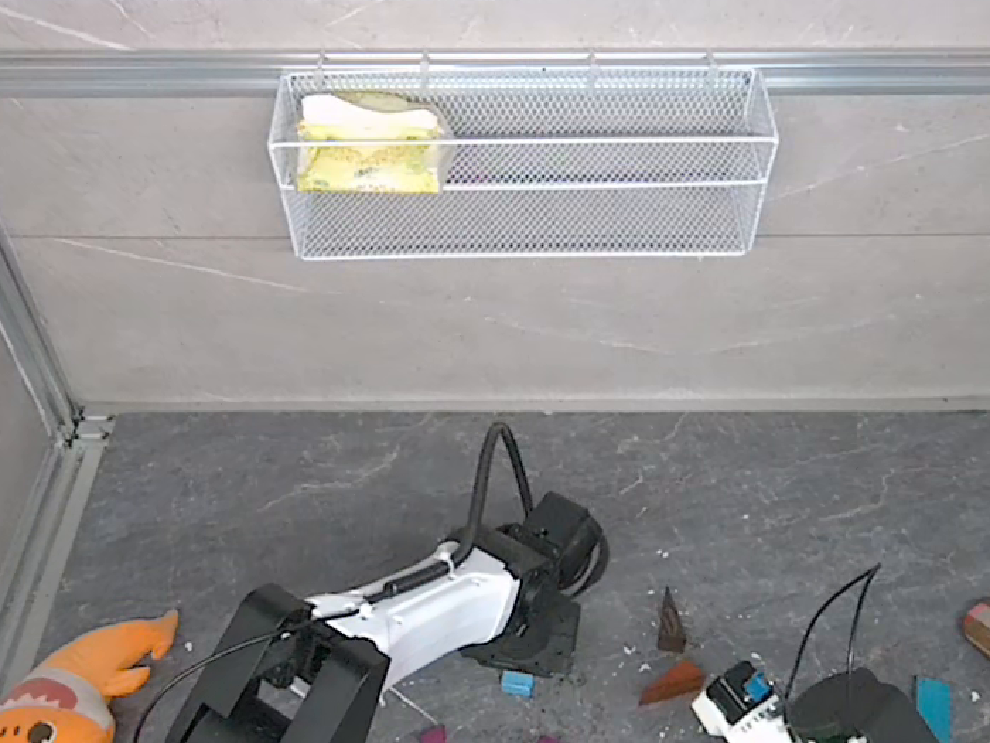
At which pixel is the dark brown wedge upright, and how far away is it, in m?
(672, 636), 1.004 m
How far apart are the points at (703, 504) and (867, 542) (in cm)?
17.8
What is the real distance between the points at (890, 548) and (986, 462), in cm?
19.1
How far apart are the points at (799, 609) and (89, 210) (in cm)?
83.5
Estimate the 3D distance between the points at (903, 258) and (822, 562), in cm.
34.1
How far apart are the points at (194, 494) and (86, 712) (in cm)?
32.1
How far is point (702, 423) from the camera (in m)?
1.222
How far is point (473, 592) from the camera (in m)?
0.696
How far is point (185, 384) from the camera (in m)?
1.246
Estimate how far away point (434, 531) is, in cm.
111.5
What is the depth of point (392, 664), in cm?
57.1
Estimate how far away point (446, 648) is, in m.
0.678
